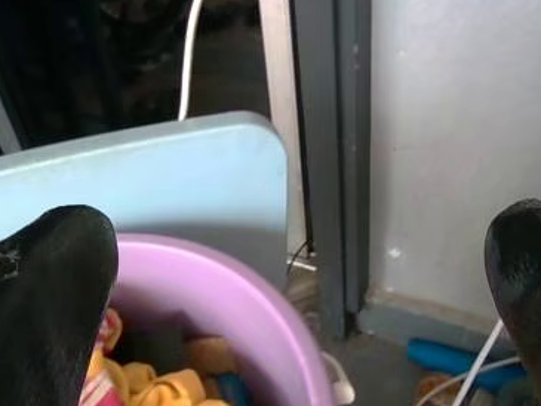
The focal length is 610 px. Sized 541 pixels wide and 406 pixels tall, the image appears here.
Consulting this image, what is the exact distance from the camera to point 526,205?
0.331 feet

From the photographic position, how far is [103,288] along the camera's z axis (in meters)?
0.097

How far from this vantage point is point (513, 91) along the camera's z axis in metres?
0.720

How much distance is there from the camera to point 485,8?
682 millimetres

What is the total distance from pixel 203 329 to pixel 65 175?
14.0 cm

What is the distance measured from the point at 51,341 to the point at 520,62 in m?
0.720

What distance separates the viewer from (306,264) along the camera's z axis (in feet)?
3.454

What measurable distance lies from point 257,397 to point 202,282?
9.4cm

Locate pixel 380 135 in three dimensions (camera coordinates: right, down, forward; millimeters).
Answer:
(154, -95, 847)

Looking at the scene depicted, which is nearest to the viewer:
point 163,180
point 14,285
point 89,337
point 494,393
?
point 14,285

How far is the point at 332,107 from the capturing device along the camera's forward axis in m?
0.797

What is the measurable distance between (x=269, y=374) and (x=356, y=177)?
19.91 inches

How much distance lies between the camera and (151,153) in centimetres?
38.9

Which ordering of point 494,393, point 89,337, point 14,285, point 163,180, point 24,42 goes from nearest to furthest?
point 14,285 < point 89,337 < point 163,180 < point 494,393 < point 24,42

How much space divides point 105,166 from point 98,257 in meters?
0.306

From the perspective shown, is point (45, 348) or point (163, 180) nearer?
point (45, 348)

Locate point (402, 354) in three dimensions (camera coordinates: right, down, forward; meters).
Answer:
(0.219, 0.252, 0.996)

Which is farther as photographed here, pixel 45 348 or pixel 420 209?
pixel 420 209

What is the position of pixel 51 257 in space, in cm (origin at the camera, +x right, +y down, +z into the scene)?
(-2.9, 0.7, 7.8)

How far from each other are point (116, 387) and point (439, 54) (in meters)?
0.573

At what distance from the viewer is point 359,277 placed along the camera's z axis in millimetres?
984

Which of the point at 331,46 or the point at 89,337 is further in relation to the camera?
the point at 331,46

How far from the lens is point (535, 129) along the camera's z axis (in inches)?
28.78
